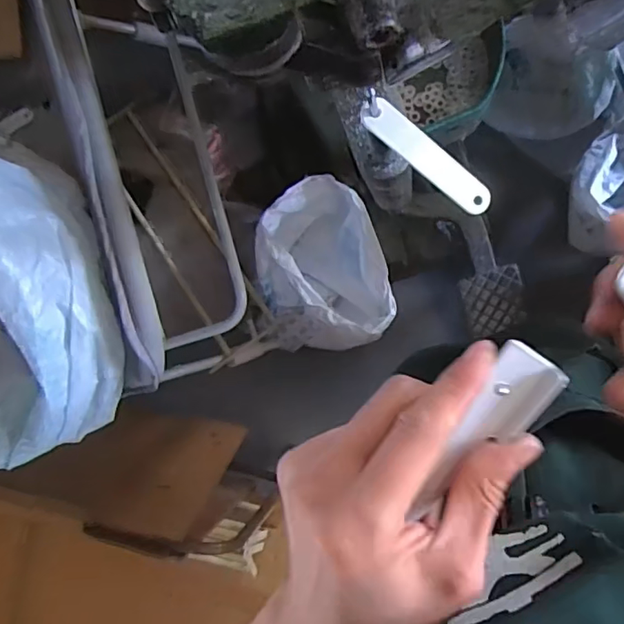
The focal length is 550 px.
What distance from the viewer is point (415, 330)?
1.28m

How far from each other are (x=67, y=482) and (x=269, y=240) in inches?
19.60

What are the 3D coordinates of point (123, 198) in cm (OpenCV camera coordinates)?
(-17.1, -10.3, 51.9)

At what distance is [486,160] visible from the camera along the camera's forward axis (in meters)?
1.29

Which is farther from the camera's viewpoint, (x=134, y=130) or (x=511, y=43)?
(x=134, y=130)

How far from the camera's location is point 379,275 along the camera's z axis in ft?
3.56

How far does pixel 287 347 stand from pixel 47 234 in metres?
0.75

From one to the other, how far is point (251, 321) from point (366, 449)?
1.02 meters

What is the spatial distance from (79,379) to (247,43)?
447 millimetres

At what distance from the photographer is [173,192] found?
4.197 feet

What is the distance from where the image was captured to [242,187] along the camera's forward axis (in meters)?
1.28

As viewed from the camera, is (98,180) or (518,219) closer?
(98,180)

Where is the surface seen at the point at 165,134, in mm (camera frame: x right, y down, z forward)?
(-327, -401, 1268)

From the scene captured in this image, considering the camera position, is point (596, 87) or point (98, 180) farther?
point (596, 87)

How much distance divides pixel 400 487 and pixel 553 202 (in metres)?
1.15

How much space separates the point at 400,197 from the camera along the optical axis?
1.385 feet

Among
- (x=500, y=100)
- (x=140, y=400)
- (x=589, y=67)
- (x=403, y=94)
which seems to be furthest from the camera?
(x=500, y=100)

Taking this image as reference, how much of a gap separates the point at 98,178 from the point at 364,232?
2.134 feet

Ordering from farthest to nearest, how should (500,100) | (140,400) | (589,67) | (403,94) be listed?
(500,100), (589,67), (140,400), (403,94)

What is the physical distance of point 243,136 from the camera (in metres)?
1.42

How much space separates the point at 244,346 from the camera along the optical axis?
3.803ft

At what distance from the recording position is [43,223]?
498 mm

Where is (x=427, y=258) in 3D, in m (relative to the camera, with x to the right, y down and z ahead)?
(0.257, -0.118, 1.203)
